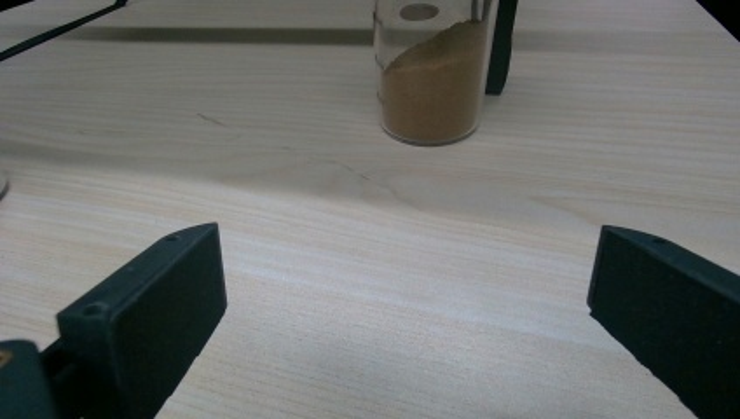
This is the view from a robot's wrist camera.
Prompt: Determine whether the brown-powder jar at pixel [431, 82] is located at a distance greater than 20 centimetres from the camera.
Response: yes

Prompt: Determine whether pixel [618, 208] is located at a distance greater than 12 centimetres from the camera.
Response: yes

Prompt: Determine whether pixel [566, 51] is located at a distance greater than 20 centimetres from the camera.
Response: yes

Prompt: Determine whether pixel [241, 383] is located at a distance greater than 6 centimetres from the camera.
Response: yes

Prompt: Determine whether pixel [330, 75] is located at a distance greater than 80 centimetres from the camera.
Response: no

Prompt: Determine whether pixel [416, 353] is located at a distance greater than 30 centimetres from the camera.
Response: no

